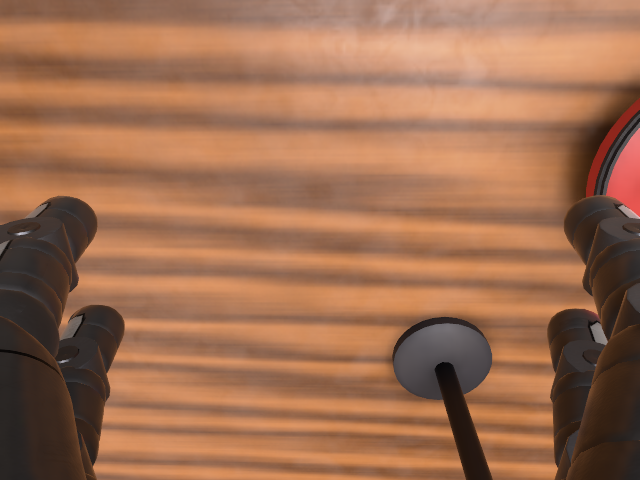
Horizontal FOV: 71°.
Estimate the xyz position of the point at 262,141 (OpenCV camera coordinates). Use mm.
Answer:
(-53, -91, 413)

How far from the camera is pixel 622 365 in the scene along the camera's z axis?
63 mm

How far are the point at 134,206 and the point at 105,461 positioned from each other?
1.277 feet

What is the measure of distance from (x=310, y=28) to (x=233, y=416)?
1.495 ft

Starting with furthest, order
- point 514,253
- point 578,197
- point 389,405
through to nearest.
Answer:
point 389,405 > point 514,253 > point 578,197

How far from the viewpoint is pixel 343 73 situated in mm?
385

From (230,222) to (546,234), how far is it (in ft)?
1.04

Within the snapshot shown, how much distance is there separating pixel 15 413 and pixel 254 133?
37.6 cm

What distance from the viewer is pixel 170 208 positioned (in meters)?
0.45

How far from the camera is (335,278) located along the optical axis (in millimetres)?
473

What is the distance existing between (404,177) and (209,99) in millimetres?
192

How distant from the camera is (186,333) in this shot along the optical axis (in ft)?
1.68

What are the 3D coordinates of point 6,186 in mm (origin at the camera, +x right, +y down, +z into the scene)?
(-309, -53, 440)

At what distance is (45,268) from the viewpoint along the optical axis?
9.2 centimetres

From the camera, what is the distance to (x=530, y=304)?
1.573ft

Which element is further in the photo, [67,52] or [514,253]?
[514,253]

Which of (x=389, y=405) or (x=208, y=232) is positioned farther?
(x=389, y=405)

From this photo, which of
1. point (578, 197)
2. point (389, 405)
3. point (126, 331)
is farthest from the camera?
point (389, 405)

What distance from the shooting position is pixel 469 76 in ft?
1.26

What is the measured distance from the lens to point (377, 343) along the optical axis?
50.8cm

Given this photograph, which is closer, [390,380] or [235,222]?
[235,222]

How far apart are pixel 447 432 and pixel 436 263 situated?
246mm

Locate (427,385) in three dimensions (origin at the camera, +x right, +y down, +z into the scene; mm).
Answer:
(122, 165, 507)
